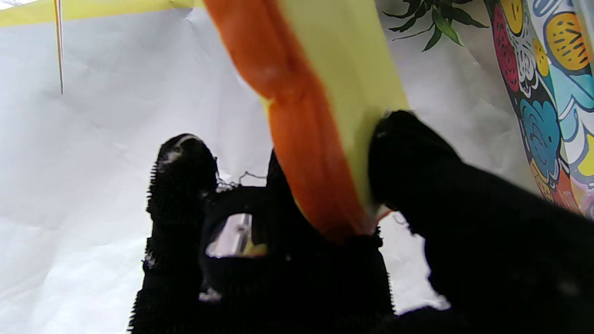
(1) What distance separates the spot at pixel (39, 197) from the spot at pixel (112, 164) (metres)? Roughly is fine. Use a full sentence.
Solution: As the crow flies, the spot at pixel (39, 197) to the spot at pixel (112, 164) is 0.14m.
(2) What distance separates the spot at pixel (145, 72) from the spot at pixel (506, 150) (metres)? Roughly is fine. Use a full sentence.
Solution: As the crow flies, the spot at pixel (145, 72) to the spot at pixel (506, 150) is 1.02m.
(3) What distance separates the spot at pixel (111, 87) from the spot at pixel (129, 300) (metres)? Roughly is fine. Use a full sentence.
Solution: As the crow flies, the spot at pixel (111, 87) to the spot at pixel (129, 300) is 0.49m.
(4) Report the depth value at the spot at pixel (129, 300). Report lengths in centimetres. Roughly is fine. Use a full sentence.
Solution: From the lens, the spot at pixel (129, 300) is about 60cm away.
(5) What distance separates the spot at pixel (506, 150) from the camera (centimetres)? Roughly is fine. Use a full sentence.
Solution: The camera sees the spot at pixel (506, 150) at a depth of 76cm.
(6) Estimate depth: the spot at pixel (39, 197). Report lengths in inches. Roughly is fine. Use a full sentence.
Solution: The spot at pixel (39, 197) has a depth from the camera of 20in.
